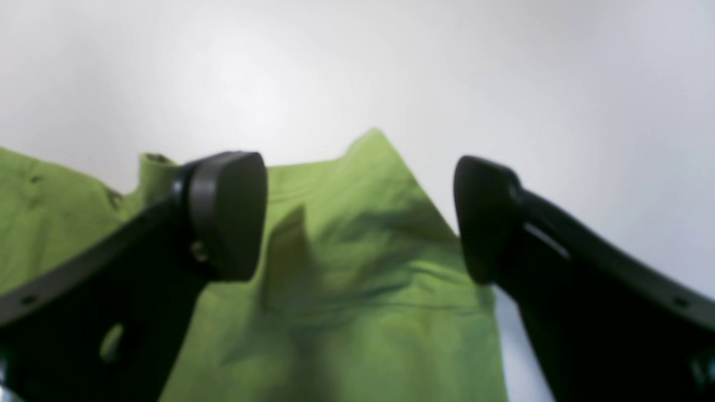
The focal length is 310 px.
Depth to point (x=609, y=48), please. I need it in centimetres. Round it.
It's roughly 17 centimetres from the lens.
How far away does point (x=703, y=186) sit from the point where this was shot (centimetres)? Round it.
Somewhere near 16 centimetres.
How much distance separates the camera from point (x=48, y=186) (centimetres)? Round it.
Its depth is about 15 centimetres.
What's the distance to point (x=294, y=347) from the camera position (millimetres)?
It's about 120 millimetres away.
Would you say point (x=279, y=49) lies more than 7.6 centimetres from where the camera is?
yes
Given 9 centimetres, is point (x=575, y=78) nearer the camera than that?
no
